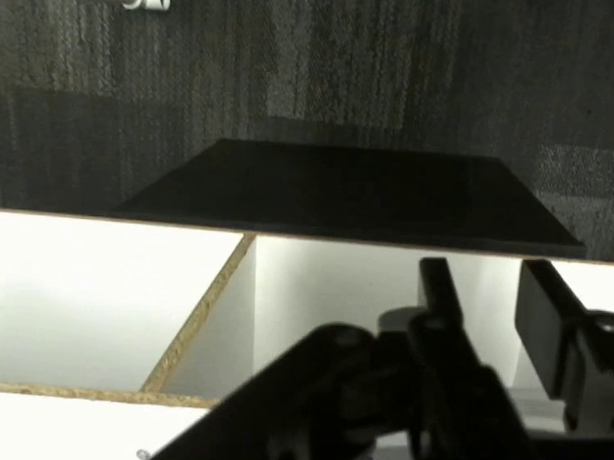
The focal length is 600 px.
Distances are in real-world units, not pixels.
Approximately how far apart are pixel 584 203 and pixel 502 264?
22.26 inches

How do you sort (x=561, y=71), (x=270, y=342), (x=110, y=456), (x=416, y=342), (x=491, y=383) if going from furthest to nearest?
(x=561, y=71), (x=270, y=342), (x=110, y=456), (x=416, y=342), (x=491, y=383)

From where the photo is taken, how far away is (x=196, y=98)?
1.097 m

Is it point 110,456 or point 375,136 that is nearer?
point 110,456

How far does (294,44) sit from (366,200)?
0.406 meters

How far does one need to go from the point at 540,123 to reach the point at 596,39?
162mm

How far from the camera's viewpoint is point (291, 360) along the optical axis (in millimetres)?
113

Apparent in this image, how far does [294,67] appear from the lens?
1.059 m

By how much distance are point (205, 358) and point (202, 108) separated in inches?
28.60

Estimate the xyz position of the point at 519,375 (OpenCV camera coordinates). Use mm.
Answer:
(227, 157, 620)

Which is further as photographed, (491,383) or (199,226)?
(199,226)

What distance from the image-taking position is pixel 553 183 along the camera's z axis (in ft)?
3.493

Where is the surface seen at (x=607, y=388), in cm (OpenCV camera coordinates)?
(5.1, 2.7, 9.7)

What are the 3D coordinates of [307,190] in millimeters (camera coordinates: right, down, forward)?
(1, -51, 793)

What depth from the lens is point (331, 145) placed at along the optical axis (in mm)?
1091

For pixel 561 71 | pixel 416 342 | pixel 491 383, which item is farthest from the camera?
pixel 561 71

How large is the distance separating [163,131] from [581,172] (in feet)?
2.481

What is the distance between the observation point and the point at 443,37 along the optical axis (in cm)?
101.2

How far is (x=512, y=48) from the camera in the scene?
3.290ft

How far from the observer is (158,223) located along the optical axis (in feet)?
2.088

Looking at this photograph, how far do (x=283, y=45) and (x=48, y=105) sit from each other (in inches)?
16.98

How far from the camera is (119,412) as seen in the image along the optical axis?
338 millimetres

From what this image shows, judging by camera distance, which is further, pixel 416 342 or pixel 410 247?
pixel 410 247
